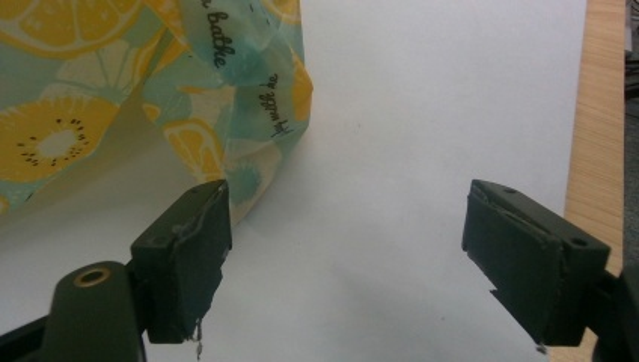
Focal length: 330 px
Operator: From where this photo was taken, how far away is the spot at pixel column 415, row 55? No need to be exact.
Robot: Roughly 0.23 m.
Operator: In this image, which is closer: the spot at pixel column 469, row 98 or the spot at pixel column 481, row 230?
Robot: The spot at pixel column 481, row 230.
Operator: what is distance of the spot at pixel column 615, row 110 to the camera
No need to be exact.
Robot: Roughly 0.23 m.
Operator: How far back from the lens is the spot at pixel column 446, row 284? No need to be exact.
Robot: Roughly 0.15 m.
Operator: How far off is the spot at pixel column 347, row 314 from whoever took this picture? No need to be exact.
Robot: Roughly 0.15 m.
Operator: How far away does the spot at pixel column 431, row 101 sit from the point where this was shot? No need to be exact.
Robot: Roughly 0.21 m.
